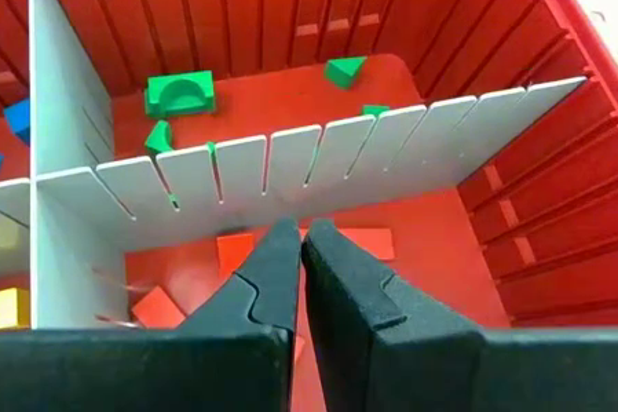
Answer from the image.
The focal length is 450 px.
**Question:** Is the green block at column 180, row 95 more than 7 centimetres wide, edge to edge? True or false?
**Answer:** False

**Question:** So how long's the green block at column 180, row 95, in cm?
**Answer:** About 5.3 centimetres.

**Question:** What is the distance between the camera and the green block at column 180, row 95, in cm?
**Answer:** Approximately 35.0 centimetres.

